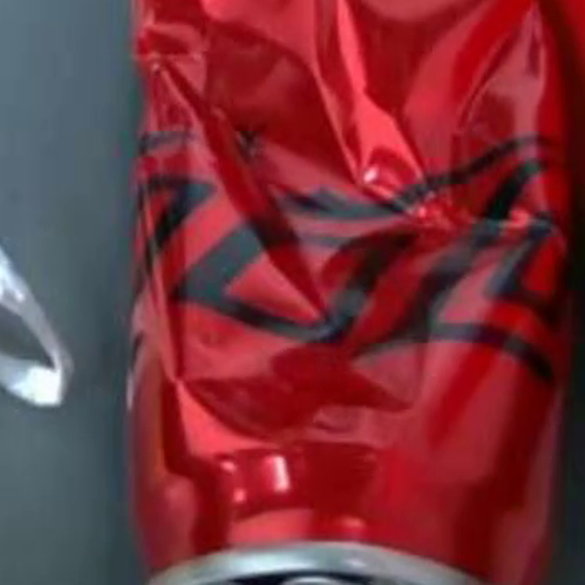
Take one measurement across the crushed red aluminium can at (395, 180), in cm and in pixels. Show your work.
Actual size ~ 6.7 cm
Edges: (136, 178), (567, 182)
Apparent size = sqrt((567 - 136)**2 + (182 - 178)**2) = 431 px
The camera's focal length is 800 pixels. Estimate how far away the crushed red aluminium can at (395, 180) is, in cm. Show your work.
Depth = focal length * actual size / apparent size = 800 * 6.7 / 431 = 12.4 cm
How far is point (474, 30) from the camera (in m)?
0.133
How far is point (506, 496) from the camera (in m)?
0.103
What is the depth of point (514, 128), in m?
0.126
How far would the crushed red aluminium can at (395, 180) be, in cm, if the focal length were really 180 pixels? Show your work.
Depth = focal length * actual size / apparent size = 180 * 6.7 / 431 = 2.8 cm
